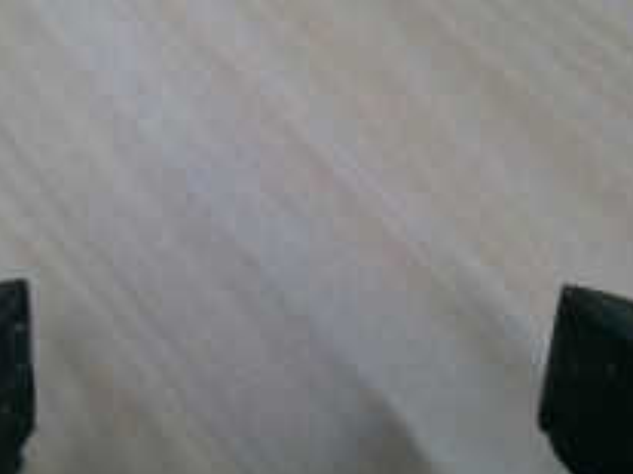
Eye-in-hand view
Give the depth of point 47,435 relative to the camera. 10.5 cm
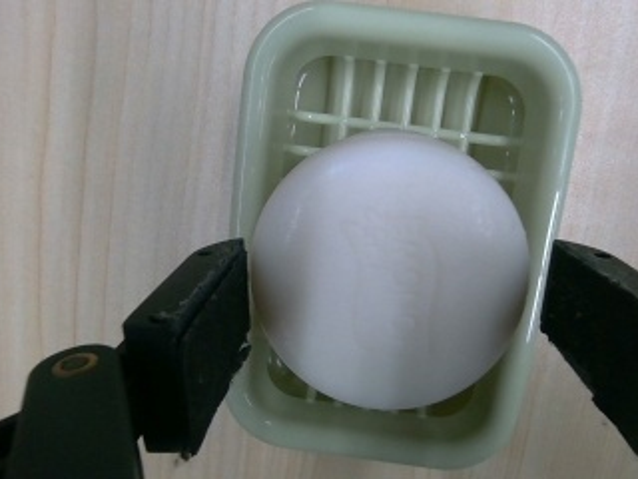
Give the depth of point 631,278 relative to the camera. 7.3 cm
